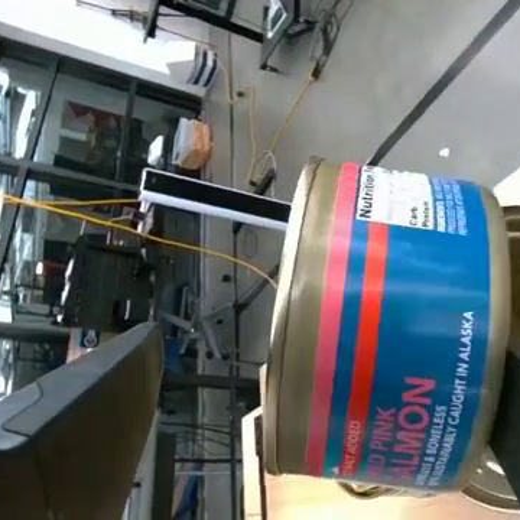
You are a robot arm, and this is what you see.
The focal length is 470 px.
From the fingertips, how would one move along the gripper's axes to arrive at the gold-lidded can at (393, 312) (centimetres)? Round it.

1 centimetre right, then 2 centimetres up, then 2 centimetres back

